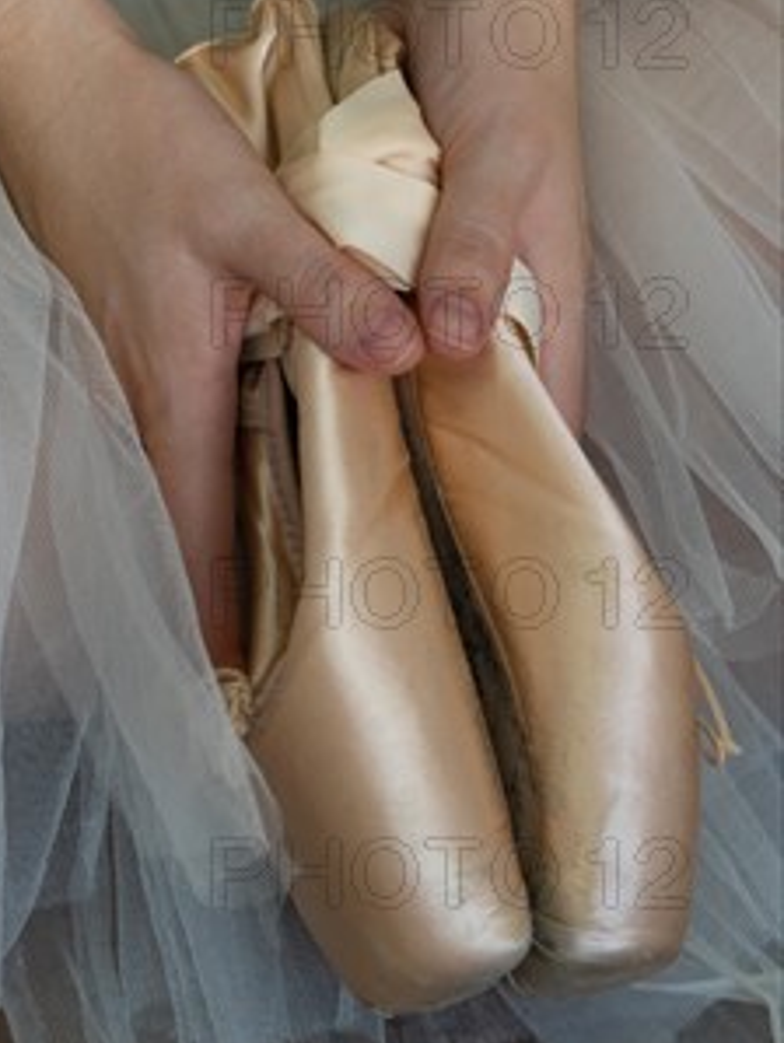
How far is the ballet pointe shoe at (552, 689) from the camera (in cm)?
74.9
